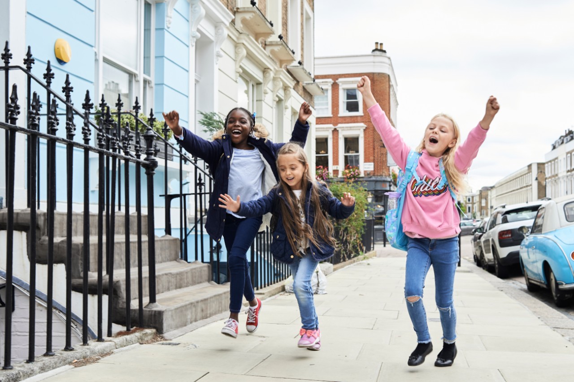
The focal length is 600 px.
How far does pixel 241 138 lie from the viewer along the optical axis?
459cm

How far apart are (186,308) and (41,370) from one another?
5.75ft

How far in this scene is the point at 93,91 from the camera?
7195mm

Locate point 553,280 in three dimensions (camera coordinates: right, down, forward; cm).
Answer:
(349, 117, 782)

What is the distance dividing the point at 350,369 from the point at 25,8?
4.62 metres

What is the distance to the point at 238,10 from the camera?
40.0 feet

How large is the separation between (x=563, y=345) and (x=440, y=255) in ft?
6.13

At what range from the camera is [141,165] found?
4.85 m

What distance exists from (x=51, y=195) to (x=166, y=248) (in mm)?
2751

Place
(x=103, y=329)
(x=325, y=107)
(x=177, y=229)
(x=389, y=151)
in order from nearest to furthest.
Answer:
(x=389, y=151) → (x=103, y=329) → (x=177, y=229) → (x=325, y=107)

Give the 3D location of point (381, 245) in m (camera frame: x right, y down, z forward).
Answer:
(5.05, 2.90, 31.97)

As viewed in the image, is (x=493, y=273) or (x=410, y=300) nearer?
(x=410, y=300)

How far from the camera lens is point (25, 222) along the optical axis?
4.84m

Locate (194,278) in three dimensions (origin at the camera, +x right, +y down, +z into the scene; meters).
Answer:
(-0.94, 0.90, 6.12)

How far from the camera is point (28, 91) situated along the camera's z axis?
5.36m

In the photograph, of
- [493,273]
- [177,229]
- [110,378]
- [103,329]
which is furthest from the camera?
[493,273]

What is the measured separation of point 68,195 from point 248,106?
415 inches

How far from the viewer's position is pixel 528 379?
11.6ft

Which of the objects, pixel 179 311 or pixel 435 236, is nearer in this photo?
pixel 435 236

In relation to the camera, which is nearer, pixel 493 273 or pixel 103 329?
pixel 103 329

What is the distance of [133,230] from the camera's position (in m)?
6.36

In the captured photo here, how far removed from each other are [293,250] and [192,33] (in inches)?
270

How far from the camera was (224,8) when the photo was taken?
1077 centimetres
